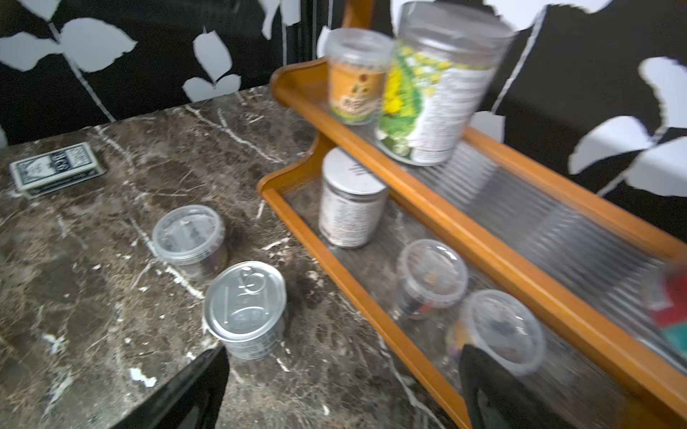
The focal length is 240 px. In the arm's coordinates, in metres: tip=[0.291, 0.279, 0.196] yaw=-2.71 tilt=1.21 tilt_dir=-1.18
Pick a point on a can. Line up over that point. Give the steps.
Can: pixel (244, 306)
Where the gripper would land: (322, 415)
Error right in the image: about -0.080 m
Error up in the image: about 0.071 m
Image right, in the arm's axes = (cos(yaw), sin(yaw)) = (cos(-2.71), sin(-2.71)) = (-0.908, -0.418)
Image up, in the arm's axes = (-sin(yaw), cos(yaw)) = (0.418, -0.908)
Move = error right * image right + error up * image up = -0.080 * (-0.908, -0.418) + 0.071 * (0.418, -0.908) = (0.102, -0.031) m
New position = tip + move = (0.291, 0.279) + (0.102, -0.031) = (0.393, 0.248) m
Distance to move = sqrt(0.102^2 + (-0.031)^2) = 0.107 m
Already lined up (within 0.02 m)? 0.107 >= 0.02, so no
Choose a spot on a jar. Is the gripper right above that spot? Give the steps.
Jar: pixel (354, 192)
Where the gripper would land: (322, 415)
Error right in the image: about 0.020 m
Error up in the image: about 0.165 m
Image right, in the arm's axes = (cos(yaw), sin(yaw)) = (cos(-2.71), sin(-2.71)) = (-0.908, -0.418)
Image up, in the arm's axes = (-sin(yaw), cos(yaw)) = (0.418, -0.908)
Move = error right * image right + error up * image up = 0.020 * (-0.908, -0.418) + 0.165 * (0.418, -0.908) = (0.051, -0.158) m
New position = tip + move = (0.291, 0.279) + (0.051, -0.158) = (0.342, 0.121) m
Distance to move = sqrt(0.051^2 + (-0.158)^2) = 0.166 m
Lined up (within 0.02 m)? 0.166 >= 0.02, so no
